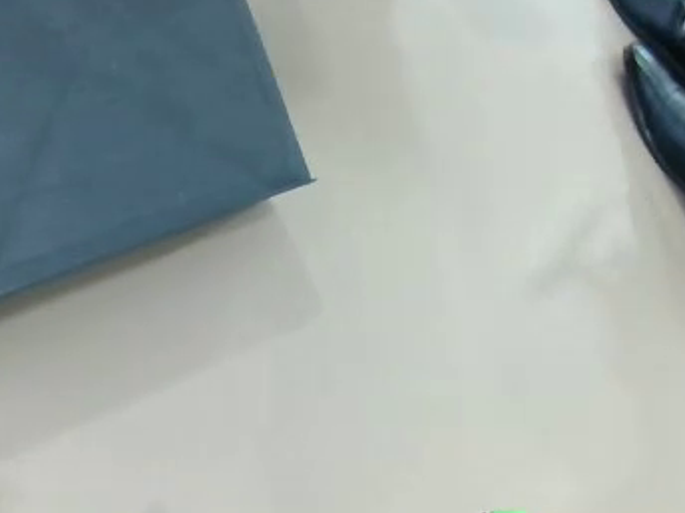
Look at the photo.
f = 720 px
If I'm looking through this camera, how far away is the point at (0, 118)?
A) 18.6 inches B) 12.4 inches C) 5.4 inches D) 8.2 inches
B)
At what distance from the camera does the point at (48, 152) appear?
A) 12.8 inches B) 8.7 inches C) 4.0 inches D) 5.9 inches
A)
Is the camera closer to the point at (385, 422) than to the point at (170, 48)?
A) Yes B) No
B)
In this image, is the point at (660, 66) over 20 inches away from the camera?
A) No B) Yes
B)
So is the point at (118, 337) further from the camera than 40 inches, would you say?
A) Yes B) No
B)
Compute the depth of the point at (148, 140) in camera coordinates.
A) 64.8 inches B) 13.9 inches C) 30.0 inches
B)
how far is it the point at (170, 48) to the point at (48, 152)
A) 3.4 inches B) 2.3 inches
A)
